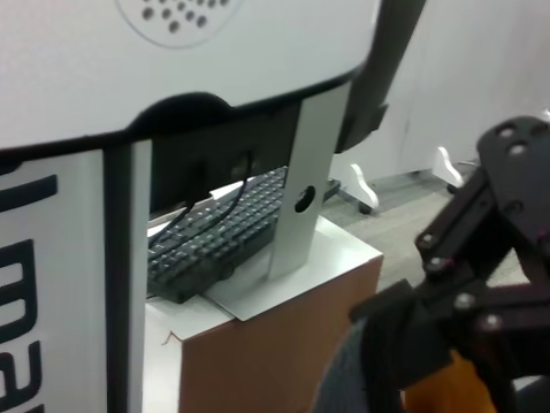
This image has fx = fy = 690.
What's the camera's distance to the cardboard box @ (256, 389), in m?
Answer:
0.95 meters
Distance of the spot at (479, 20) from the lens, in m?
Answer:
2.20 meters
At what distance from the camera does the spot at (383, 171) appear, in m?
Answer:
2.29 meters
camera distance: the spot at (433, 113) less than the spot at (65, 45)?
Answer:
no
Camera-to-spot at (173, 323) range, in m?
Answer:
0.82 meters
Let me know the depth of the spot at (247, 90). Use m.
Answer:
0.23 meters
